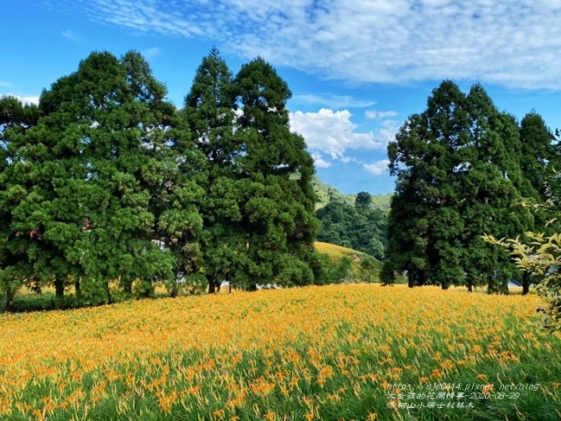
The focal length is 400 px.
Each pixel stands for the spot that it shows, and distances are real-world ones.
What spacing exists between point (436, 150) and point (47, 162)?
19.1 metres

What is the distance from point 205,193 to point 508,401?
17.5m

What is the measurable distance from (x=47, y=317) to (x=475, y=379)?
15364 mm

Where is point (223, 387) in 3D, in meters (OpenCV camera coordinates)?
(-0.64, 1.97, 4.45)

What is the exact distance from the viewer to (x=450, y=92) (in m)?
22.5

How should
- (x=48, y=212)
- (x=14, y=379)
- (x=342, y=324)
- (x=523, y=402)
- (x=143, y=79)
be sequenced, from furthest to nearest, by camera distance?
(x=143, y=79)
(x=48, y=212)
(x=342, y=324)
(x=14, y=379)
(x=523, y=402)

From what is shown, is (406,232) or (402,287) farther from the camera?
(406,232)

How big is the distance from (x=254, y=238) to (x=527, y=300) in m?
12.5

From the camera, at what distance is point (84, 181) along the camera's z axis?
16.8m

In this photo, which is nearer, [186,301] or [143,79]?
[186,301]

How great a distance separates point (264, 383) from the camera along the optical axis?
170 inches

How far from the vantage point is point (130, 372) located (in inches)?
225

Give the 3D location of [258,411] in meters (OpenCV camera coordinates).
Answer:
(-0.20, 1.84, 3.68)

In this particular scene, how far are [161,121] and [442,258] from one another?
16055 mm

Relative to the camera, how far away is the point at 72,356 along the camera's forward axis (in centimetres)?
746

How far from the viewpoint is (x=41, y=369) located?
6265 mm

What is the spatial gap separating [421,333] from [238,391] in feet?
10.9

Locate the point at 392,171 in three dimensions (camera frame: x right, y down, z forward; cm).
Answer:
(645, -225, 2342)

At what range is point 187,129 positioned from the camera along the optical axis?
20.3 metres

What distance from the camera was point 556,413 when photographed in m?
3.18

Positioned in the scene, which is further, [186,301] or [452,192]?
[452,192]

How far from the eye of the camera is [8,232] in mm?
16460

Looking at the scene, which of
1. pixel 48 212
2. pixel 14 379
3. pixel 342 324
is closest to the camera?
pixel 14 379
